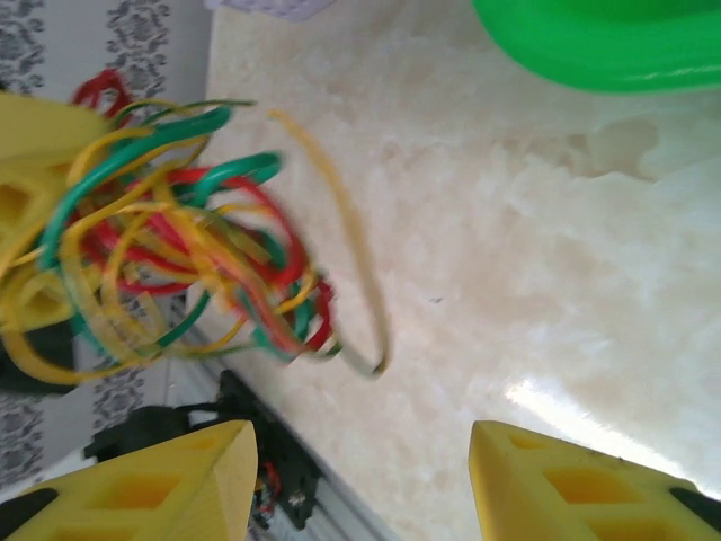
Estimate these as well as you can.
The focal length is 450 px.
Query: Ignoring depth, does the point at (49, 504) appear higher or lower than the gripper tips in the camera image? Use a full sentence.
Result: In the camera image, the point at (49, 504) appears lower than the gripper tips.
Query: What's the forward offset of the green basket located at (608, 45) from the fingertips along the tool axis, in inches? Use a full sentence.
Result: Ignoring sideways offset, the green basket located at (608, 45) is ahead of the fingertips along the gripper's pointing direction by 2.3 inches.
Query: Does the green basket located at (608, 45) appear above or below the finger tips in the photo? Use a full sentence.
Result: The green basket located at (608, 45) appears above the finger tips in the photo.
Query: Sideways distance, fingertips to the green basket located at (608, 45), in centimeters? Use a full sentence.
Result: The lateral shift required before the jaws line up with the green basket located at (608, 45) is 6.4 centimeters to the right.
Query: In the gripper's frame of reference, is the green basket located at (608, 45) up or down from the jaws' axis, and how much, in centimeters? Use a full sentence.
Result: For the arm to point straight at the green basket located at (608, 45), its up/down shift in the gripper's frame is 7.7 centimeters up.
